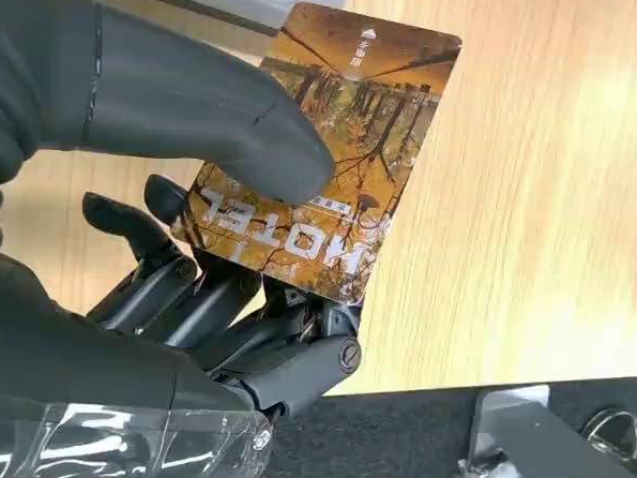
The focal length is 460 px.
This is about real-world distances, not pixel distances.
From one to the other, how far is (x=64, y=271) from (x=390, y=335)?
180mm

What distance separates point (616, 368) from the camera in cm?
39.4

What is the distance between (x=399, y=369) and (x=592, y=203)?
0.659 feet

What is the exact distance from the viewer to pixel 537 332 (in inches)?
13.47

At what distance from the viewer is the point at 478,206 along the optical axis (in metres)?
0.298

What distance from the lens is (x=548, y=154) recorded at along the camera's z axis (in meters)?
0.320

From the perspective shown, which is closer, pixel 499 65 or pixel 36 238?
pixel 36 238

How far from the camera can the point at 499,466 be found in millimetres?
1453

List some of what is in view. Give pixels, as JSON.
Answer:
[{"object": "card", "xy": [339, 148]}]

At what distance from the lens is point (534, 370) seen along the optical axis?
0.348m

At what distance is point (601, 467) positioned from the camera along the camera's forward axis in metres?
1.159

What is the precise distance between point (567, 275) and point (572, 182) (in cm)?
7.1

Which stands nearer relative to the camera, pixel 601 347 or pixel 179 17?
pixel 179 17

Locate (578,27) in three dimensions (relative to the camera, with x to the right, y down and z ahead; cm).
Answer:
(17.9, -14.6, 31.5)

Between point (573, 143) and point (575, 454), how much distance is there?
1216 mm

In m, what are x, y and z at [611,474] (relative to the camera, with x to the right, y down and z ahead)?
(0.741, 0.594, 1.132)

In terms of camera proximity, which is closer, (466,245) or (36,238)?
(36,238)

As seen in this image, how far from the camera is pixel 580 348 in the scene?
36.9cm
